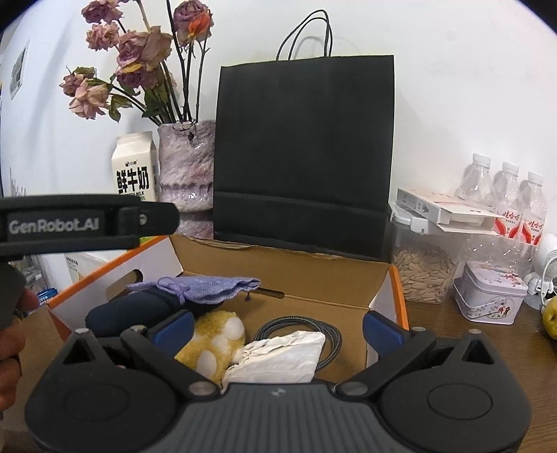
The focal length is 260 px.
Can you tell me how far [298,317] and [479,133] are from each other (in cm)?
41.0

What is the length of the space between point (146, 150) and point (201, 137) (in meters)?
0.100

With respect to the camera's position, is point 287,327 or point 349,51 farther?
point 349,51

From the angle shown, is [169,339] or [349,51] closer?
[169,339]

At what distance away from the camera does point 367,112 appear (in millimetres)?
261

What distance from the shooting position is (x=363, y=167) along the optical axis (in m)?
0.290

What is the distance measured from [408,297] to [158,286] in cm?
32.3

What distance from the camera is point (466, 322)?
28.4 cm

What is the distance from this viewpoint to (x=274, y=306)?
1.093 feet

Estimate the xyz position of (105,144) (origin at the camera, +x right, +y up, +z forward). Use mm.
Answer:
(-506, 309, 579)

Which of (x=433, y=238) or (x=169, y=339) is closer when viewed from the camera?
(x=169, y=339)

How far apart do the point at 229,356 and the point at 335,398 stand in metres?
0.168

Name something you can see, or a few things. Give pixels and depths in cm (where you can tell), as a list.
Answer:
- small tin (491, 296): 26.1 cm
- braided cable (331, 335)
- purple drawstring pouch (205, 288): 22.6 cm
- yellow plush paw (216, 340): 20.1 cm
- open cardboard box (324, 279): 32.2 cm
- crumpled white cloth (279, 359)

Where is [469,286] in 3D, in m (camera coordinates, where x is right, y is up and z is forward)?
(0.270, -0.050, 0.295)

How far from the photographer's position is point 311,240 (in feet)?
1.161

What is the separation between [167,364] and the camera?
64 mm

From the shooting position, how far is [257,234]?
0.383 metres

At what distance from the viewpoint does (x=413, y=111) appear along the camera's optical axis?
331 millimetres
